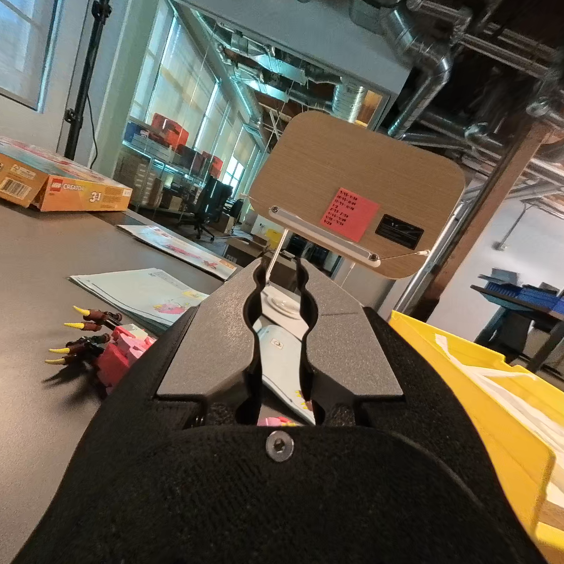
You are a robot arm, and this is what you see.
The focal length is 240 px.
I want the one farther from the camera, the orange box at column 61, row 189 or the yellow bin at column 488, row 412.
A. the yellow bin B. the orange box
B

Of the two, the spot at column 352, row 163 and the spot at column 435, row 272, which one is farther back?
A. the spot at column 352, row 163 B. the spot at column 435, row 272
B

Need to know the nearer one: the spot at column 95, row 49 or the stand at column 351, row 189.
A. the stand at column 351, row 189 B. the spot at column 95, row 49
A

